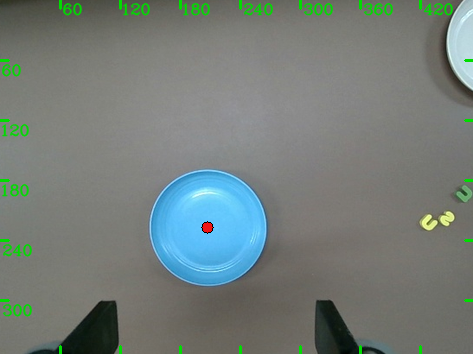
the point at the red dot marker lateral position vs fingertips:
Left 0.044 m.
